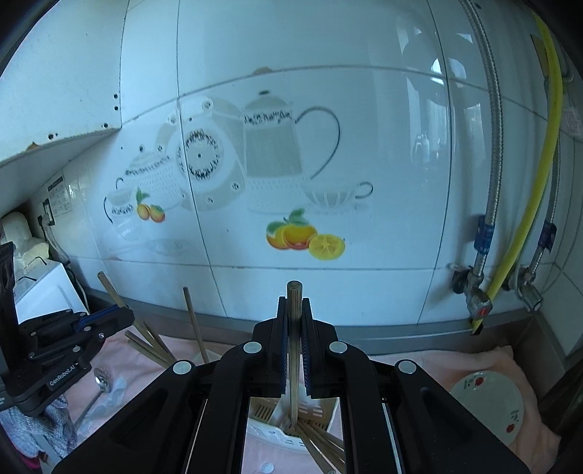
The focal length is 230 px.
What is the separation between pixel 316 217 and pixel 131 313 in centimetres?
22.4

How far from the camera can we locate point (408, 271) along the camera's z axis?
10.79 inches

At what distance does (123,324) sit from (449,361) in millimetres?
465

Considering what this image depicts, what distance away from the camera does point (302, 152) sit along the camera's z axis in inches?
9.33

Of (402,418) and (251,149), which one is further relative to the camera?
(251,149)

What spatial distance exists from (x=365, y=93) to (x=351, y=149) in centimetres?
6.7

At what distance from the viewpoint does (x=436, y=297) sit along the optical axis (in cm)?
28.2

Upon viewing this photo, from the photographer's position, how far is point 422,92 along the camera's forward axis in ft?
0.587

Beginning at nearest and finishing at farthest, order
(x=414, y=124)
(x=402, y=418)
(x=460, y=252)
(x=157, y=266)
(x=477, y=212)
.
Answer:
(x=402, y=418)
(x=414, y=124)
(x=477, y=212)
(x=460, y=252)
(x=157, y=266)

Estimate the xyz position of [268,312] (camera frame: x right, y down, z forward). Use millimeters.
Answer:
(-37, 122, 348)

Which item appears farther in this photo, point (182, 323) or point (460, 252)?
point (182, 323)

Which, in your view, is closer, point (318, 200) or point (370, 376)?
point (370, 376)

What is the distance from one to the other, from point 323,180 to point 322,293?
159 mm

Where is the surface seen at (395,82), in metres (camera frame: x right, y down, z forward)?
(0.112, -0.169, 0.182)

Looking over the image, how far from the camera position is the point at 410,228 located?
250mm

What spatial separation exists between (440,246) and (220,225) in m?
0.298

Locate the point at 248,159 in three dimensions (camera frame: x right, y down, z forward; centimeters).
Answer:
(-5.0, -9.1, 25.0)

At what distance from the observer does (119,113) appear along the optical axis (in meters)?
0.236

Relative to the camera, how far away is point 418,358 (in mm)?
295

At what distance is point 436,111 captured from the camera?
185 mm

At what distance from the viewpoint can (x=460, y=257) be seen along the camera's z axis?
24.9 centimetres

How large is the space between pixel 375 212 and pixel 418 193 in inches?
2.28

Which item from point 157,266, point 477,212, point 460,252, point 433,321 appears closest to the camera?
point 477,212
